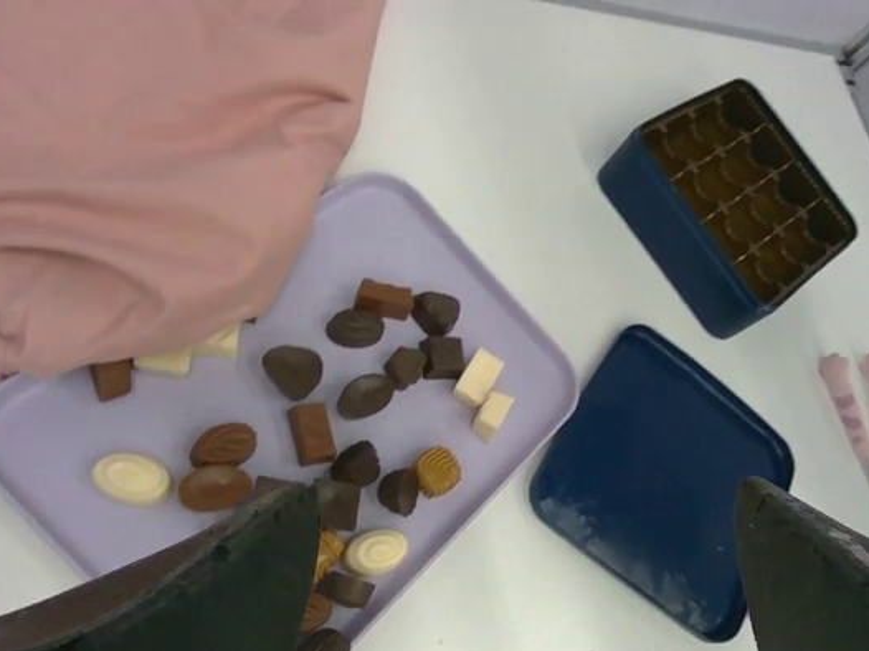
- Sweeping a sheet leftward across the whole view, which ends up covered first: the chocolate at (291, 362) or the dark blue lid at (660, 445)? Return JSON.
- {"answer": "the dark blue lid"}
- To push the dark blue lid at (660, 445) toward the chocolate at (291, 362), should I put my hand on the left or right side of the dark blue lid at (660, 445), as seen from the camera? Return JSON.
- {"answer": "right"}
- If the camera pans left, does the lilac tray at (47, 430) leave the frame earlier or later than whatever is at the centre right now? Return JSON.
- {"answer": "later"}
